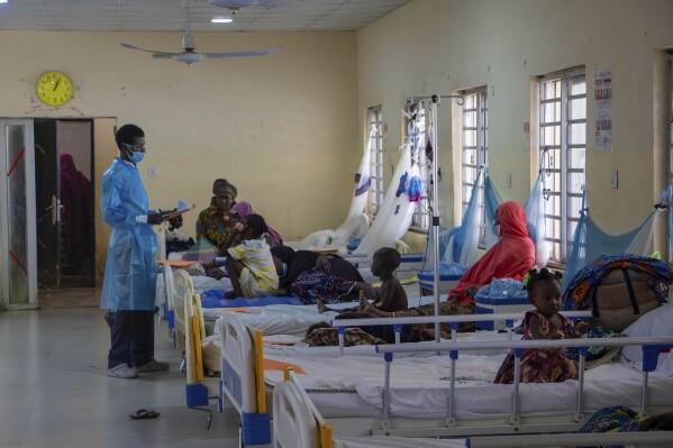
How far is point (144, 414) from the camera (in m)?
6.035
